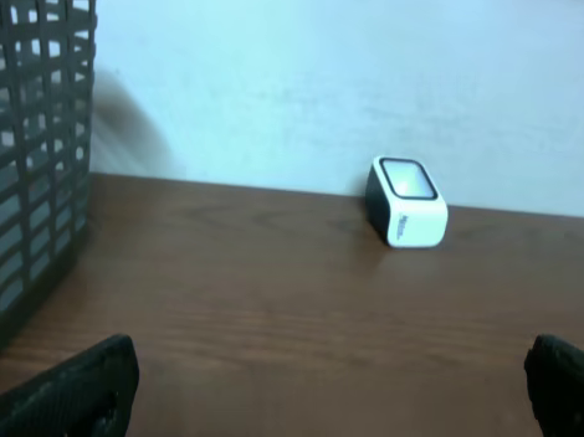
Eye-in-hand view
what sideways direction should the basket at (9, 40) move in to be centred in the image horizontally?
right

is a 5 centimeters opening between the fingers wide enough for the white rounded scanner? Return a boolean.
false

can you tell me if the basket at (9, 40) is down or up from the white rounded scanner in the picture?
up

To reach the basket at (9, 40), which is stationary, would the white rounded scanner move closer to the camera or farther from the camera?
closer

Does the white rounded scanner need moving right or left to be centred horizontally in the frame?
left

